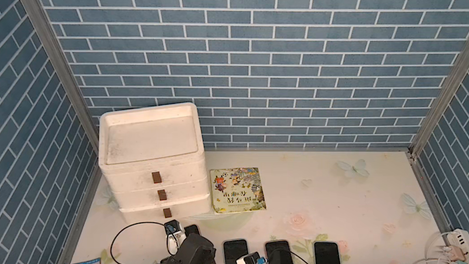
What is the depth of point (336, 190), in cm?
113.2
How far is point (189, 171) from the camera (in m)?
0.891
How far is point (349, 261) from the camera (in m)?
0.952
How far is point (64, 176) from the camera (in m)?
1.035
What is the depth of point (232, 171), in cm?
115.6
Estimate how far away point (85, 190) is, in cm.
117.2
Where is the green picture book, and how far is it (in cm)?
(237, 189), 111.4 cm
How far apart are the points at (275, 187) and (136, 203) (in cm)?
44.8
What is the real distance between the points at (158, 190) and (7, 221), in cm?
35.7
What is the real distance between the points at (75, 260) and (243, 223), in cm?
49.9
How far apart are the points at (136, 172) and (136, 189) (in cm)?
7.3
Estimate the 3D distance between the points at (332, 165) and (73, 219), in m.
0.908
